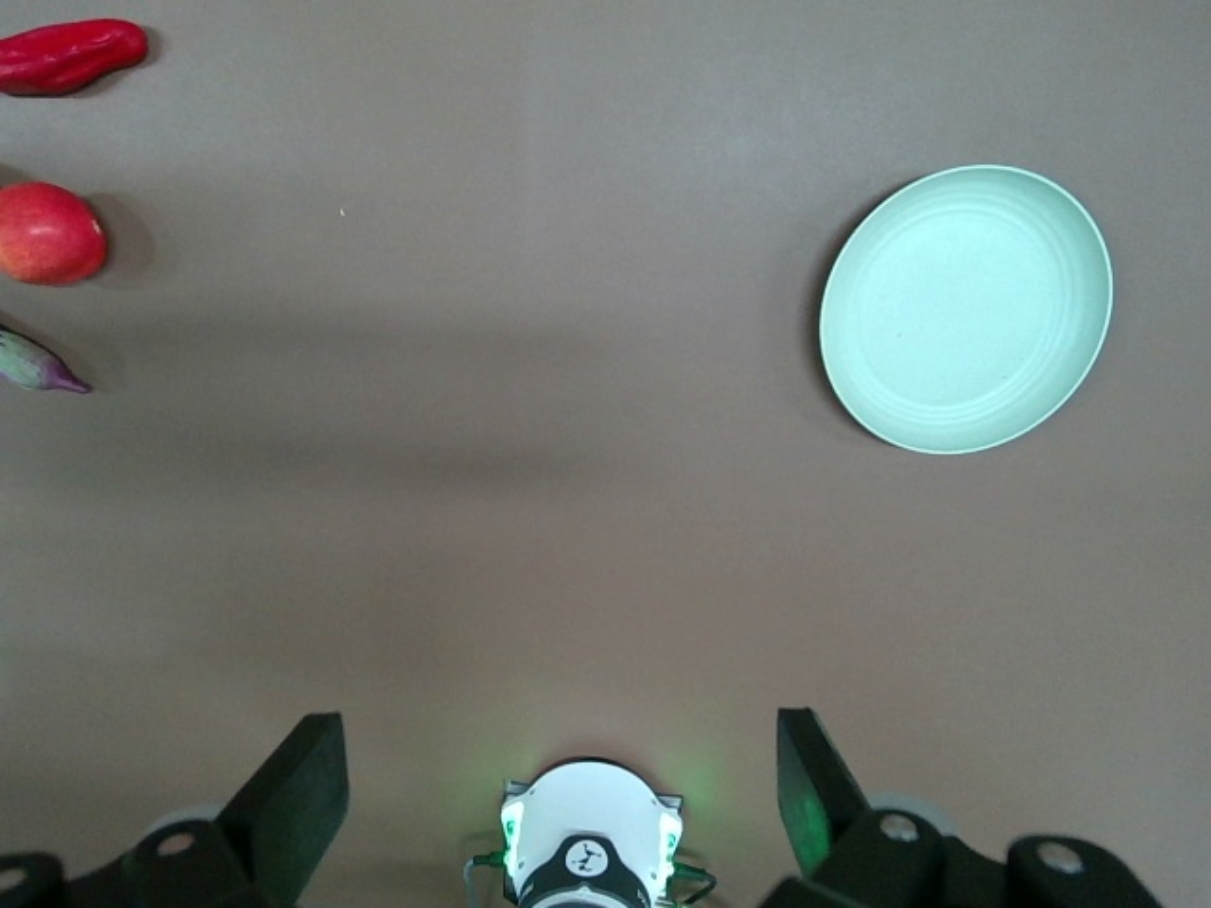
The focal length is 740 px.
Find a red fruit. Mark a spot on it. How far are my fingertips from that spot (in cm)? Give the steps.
Where the fingertips would meet: at (561, 723), depth: about 16.4 cm
Red fruit: at (52, 237), depth: about 54.5 cm
Ahead = object depth - fingertip depth = 54.5 - 16.4 = 38.1 cm
Right of the fingertips: about -40.9 cm
Down from the fingertips: about -22.5 cm
Total distance = sqrt(ahead^2 + right^2 + down^2) = sqrt(38.1^2 + (-40.9)^2 + (-22.5)^2) = 60.3 cm
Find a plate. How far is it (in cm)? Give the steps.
Pixel: (965, 313)
Edge pixels: (856, 419), (1076, 200)
Size in pixels = sqrt((1076 - 856)^2 + (419 - 200)^2) = 310 px
Physical size: about 23.0 cm
Depth = focal length * physical size / size in pixels = 740 * 23.0 / 310 = 54.9 cm
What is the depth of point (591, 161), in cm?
56.9
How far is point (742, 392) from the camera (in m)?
0.622
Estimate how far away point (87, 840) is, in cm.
80.5
